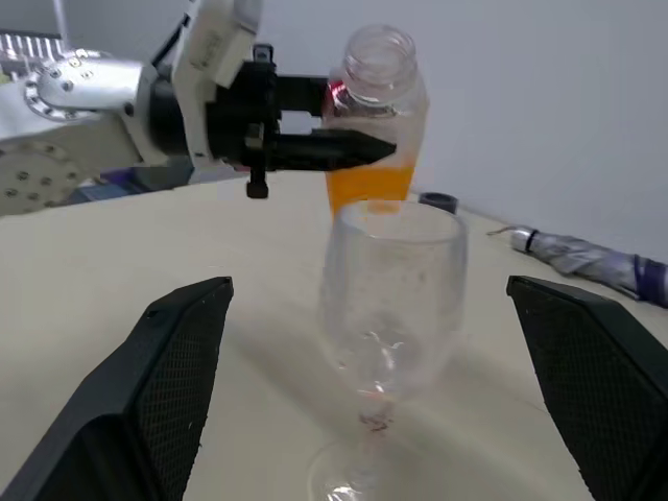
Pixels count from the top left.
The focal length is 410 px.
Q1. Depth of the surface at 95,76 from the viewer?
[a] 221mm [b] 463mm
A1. a

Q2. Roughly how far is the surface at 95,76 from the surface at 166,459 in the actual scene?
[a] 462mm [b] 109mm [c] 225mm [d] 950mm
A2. c

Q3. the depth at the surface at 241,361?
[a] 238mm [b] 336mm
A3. b

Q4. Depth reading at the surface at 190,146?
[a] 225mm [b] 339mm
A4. a

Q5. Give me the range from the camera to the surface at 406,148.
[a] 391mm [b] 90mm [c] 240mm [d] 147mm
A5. c

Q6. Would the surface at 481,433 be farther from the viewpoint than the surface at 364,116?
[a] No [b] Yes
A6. b

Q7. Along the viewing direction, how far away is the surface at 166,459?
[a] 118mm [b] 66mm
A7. b

